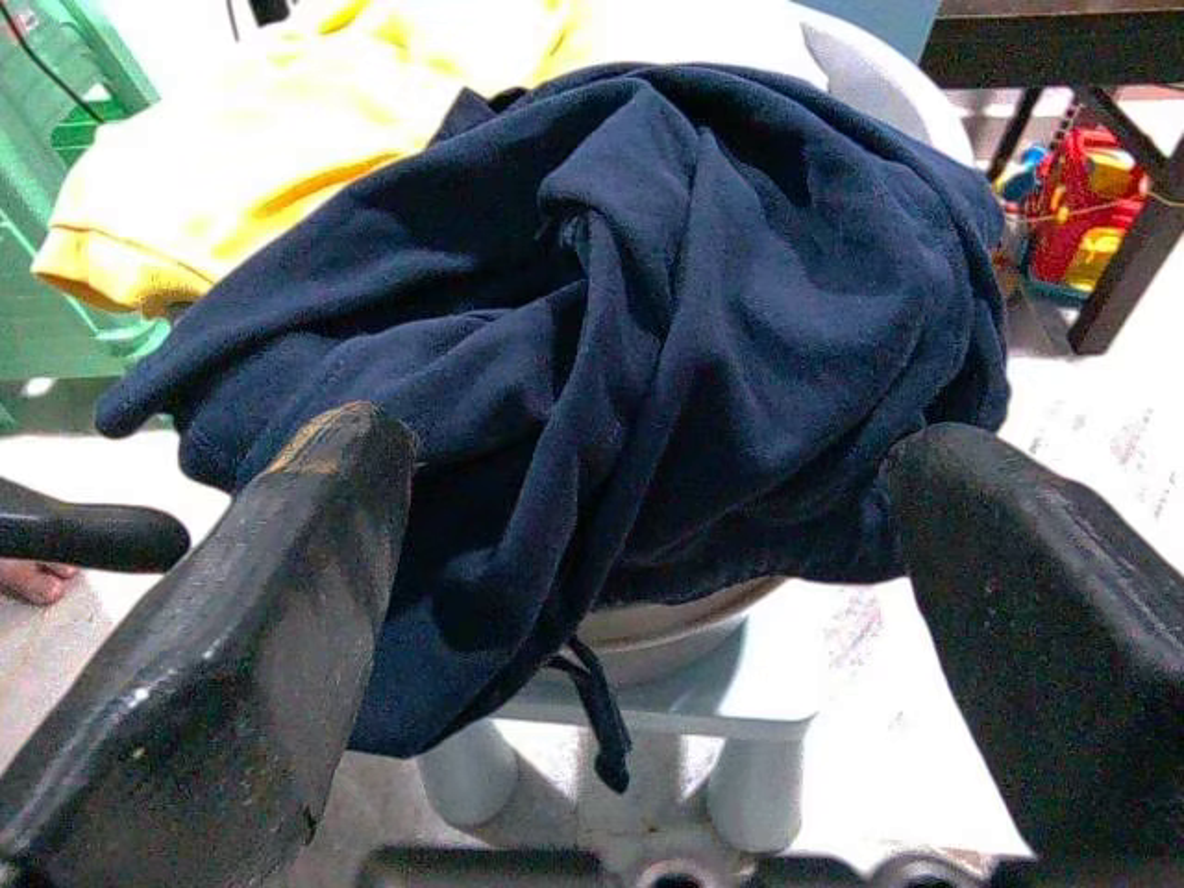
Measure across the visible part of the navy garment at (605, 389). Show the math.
Real size ≈ 17.2 cm
Opposite edges: (425, 150), (748, 578)
Size in pixels = √((748 - 425)² + (578 - 150)²) = 536 px
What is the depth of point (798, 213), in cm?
20.3
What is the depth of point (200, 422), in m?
0.216
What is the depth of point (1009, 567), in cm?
7.5
